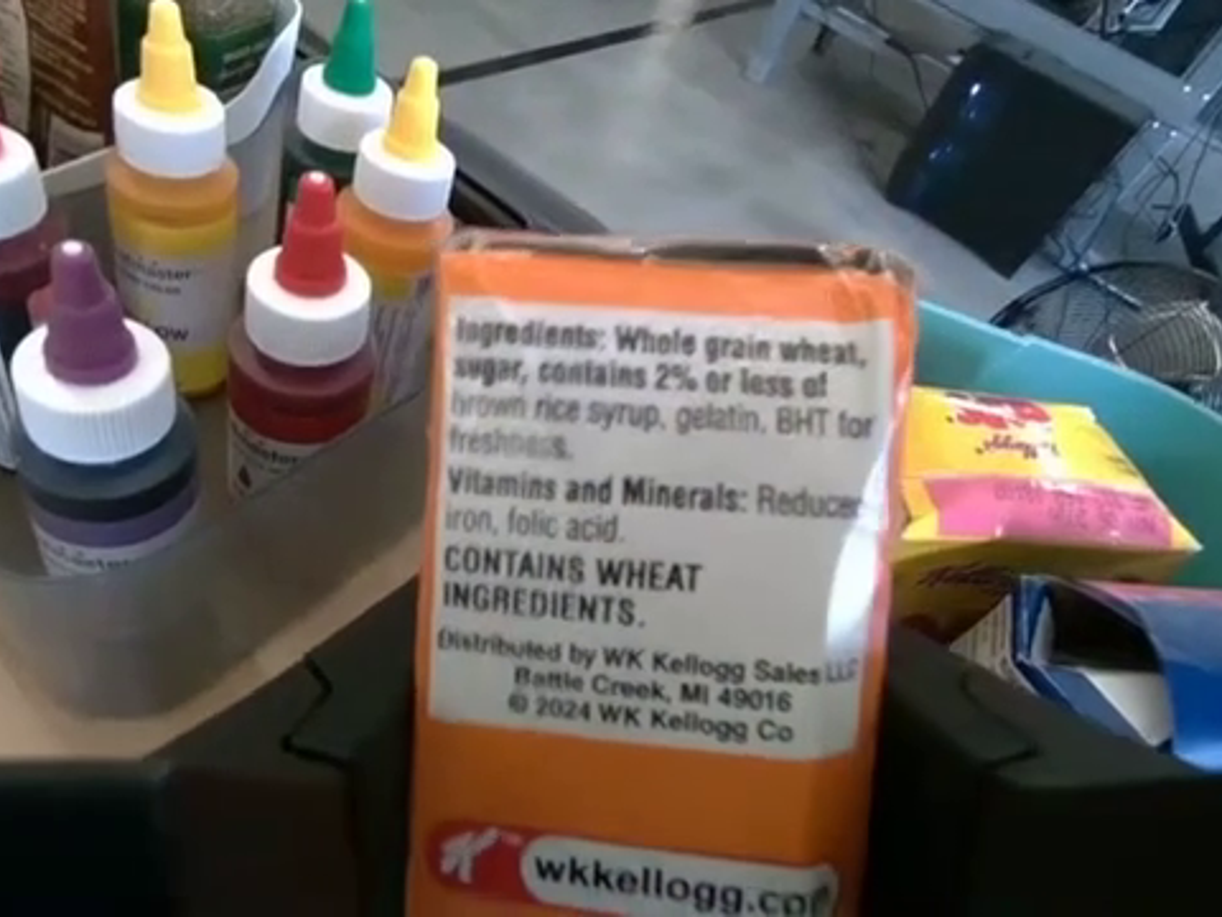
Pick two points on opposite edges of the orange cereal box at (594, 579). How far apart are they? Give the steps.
Actual span ≈ 3.8 cm
Opposite edges: (423, 569), (886, 596)
Apparent span = √((886 − 423)² + (596 − 569)²) = 464 px
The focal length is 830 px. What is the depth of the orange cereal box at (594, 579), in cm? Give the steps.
Depth = focal length × actual span / apparent span = 830 × 3.8 / 464 = 6.8 cm
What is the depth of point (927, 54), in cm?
302.5
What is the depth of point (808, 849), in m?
0.066
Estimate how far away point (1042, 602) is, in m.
0.141
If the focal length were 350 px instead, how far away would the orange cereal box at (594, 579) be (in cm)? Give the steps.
Depth = focal length × actual span / apparent span = 350 × 3.8 / 464 = 2.9 cm
